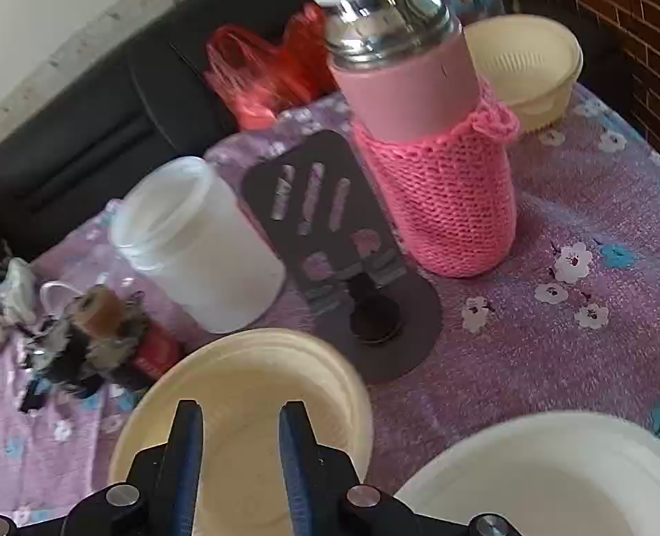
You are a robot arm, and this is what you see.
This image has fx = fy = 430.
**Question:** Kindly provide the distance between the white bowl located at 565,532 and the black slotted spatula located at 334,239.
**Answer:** ~0.184 metres.

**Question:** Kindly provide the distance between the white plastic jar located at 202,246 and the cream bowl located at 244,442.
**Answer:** ~0.124 metres.

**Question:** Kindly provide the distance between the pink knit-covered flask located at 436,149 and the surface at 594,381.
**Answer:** ~0.139 metres.

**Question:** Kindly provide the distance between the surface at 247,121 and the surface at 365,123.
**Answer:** ~0.841 metres.

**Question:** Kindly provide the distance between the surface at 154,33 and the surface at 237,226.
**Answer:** ~1.189 metres.

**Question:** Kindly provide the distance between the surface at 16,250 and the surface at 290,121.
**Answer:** ~1.448 metres.

